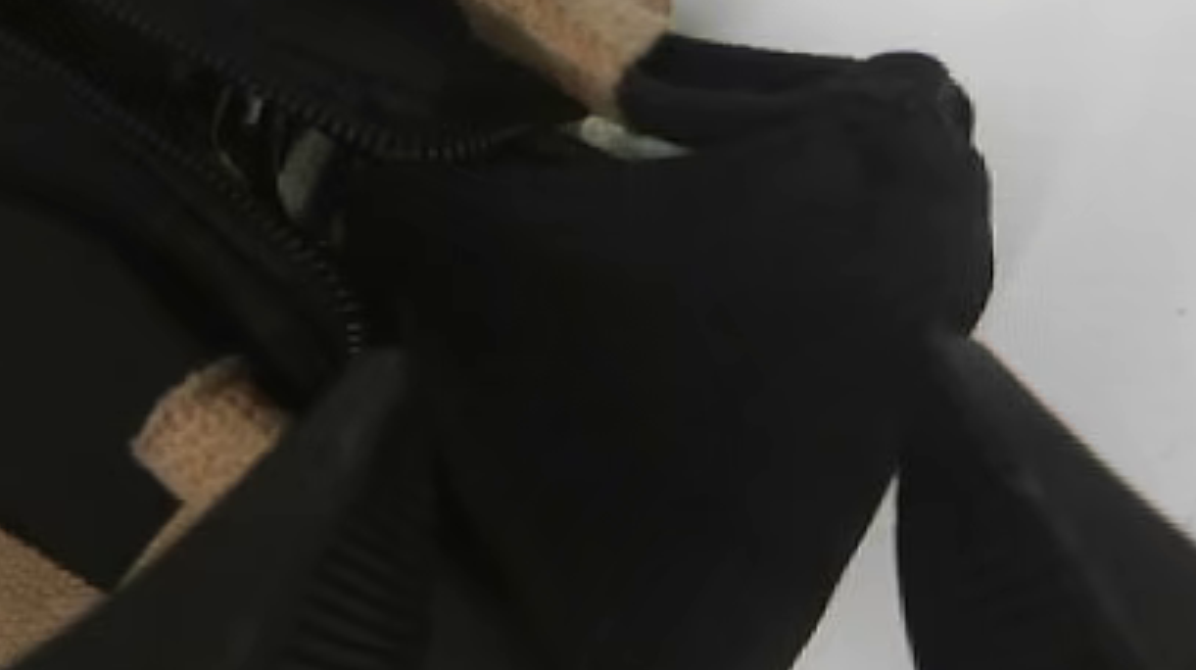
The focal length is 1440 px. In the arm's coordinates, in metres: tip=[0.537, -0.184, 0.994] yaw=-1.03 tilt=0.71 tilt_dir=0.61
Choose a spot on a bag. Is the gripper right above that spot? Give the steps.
Bag: at (371, 365)
Going straight down, the gripper lands at: (711, 540)
Offset right in the picture ≈ -0.022 m
Offset up in the picture ≈ 0.008 m
Picture right, in the arm's axes = (cos(yaw), sin(yaw)) = (cos(-1.03), sin(-1.03)) = (0.515, -0.857)
Picture up, in the arm's axes = (-sin(yaw), cos(yaw)) = (0.857, 0.515)
Move = offset right · picture right + offset up · picture up = -0.022 · (0.515, -0.857) + 0.008 · (0.857, 0.515) = (-0.004, 0.023) m
Target = tip + move = (0.537, -0.184) + (-0.004, 0.023) = (0.533, -0.161) m
Distance to move = √((-0.004)² + 0.023²) = 0.023 m
Lined up (within 0.02 m)? 0.023 ≥ 0.02, so no
